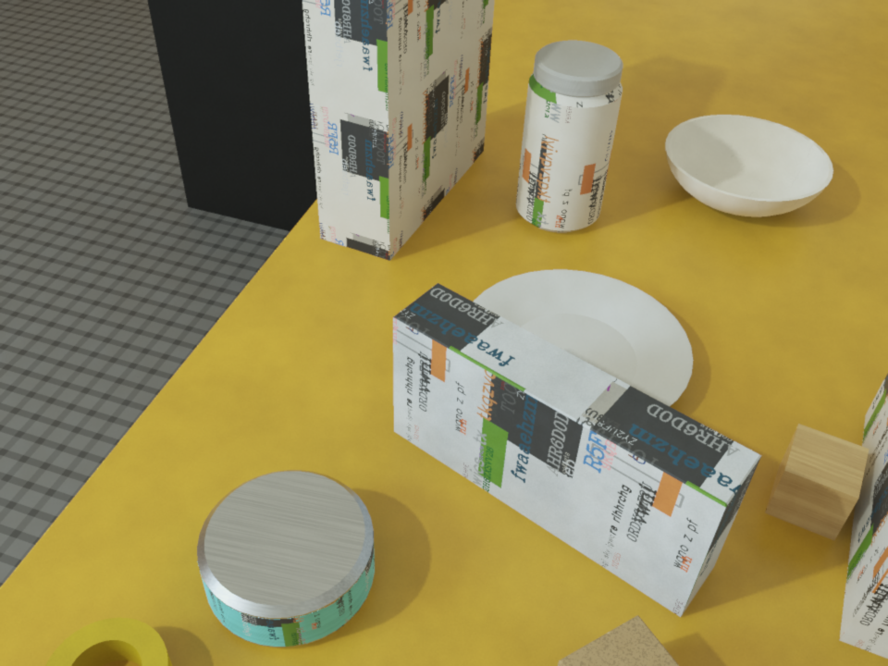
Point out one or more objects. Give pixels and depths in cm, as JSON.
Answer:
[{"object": "jar", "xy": [568, 134], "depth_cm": 61.5}, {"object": "box", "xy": [568, 445], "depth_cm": 42.5}]

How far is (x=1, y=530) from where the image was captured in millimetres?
1378

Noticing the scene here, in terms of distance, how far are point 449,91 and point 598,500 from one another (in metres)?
0.344

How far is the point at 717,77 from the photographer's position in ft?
2.895

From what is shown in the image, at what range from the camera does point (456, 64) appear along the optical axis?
2.111ft

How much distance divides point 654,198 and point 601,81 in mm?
152

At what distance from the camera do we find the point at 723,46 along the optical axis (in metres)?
0.936

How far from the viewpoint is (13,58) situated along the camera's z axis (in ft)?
8.388

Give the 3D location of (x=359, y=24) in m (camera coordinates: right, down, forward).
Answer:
(-0.051, -0.186, 0.533)

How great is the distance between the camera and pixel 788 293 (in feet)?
2.075

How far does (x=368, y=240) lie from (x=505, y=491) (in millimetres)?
239

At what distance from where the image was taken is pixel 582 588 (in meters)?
0.451

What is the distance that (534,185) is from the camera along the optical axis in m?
0.655

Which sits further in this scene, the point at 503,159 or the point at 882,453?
the point at 503,159

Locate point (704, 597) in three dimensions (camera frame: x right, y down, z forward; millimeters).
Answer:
(133, 134, 449)

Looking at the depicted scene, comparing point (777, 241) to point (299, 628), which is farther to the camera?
point (777, 241)

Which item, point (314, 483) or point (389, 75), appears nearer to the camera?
point (314, 483)

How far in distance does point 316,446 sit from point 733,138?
0.464 meters
